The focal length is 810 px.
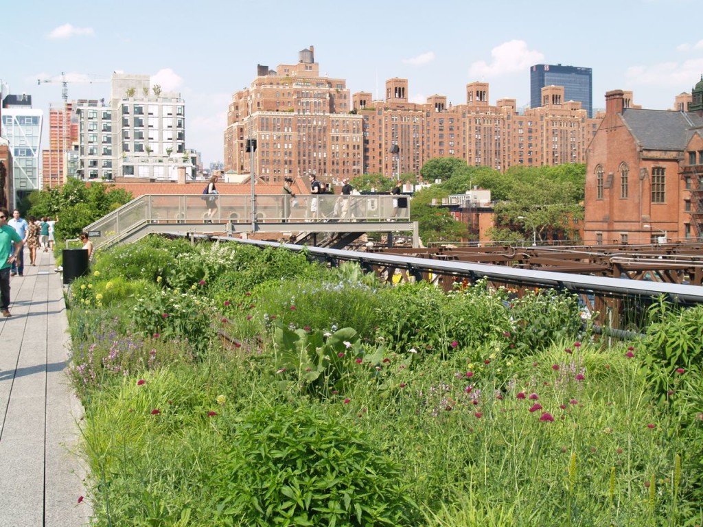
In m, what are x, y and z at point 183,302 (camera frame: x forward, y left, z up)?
(8.49, 1.76, -0.41)

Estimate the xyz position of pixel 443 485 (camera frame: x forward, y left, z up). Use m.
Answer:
(4.02, -0.46, -1.10)

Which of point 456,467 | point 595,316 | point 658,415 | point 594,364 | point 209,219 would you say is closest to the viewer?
point 456,467

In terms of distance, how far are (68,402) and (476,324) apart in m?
3.81

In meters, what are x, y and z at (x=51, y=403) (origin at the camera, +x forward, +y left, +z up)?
(7.19, 2.66, -1.25)

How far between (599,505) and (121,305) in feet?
27.7

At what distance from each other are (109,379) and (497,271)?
4.45m

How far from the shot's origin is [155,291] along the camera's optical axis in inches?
358

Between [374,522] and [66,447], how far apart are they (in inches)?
119

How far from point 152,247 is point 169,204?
11.4m

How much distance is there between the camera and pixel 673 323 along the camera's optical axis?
5051 mm

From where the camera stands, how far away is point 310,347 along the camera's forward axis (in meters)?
6.21

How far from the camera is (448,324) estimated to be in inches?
302

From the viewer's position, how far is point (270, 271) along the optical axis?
13852 millimetres

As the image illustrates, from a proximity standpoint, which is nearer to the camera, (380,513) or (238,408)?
(380,513)

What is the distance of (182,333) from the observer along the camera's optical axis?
26.3ft

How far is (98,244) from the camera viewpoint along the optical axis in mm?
26625

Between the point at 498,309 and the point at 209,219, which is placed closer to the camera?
the point at 498,309

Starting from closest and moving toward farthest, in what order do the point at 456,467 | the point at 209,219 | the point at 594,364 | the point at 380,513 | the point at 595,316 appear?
the point at 380,513 < the point at 456,467 < the point at 594,364 < the point at 595,316 < the point at 209,219

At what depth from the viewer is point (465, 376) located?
625cm

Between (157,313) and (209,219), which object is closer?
(157,313)

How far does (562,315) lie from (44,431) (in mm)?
4736

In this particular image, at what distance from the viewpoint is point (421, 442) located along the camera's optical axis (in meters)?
4.61
